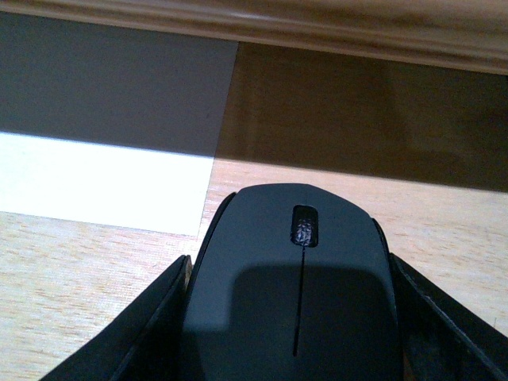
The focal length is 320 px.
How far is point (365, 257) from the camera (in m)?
0.091
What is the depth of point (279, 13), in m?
0.076
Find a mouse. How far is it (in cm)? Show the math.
Position in the image: (290, 301)
Edge pixels: (189, 282), (391, 282)
Apparent span = 391 - 189 = 202 px
Physical span ≈ 5.6 cm
Distance from the camera = focal length · physical span / apparent span = 320 · 5.6 / 202 = 8.9 cm
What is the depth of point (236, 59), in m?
0.160
